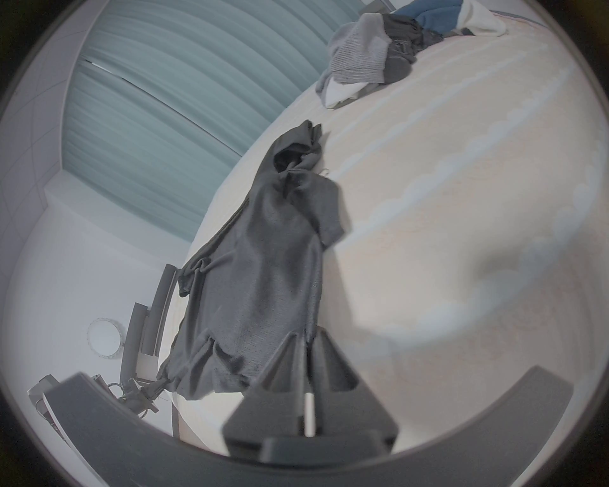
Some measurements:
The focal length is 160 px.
point x=350, y=151 distance to camera ... 15.9 cm
measured depth of point x=277, y=152 ... 19.4 cm
point x=169, y=183/point x=194, y=119 closer to camera ... point x=194, y=119
